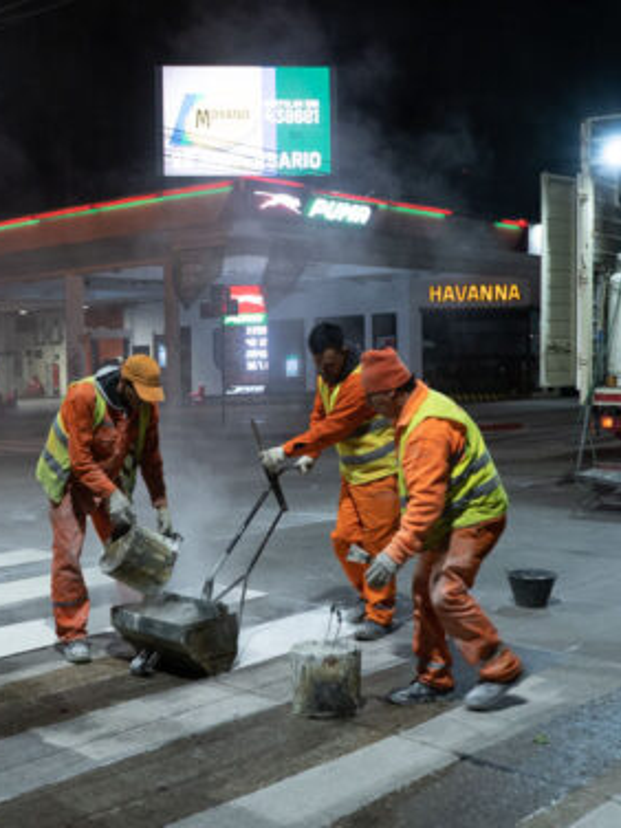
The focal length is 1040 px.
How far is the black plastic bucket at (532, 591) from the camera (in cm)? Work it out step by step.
Opposite edges: (507, 580), (557, 580)
Real size: about 30.2 cm
Size in pixels = 557 - 507 = 50 px
Distance = focal length * real size / size in pixels = 1040 * 30.2 / 50 = 628.2 cm
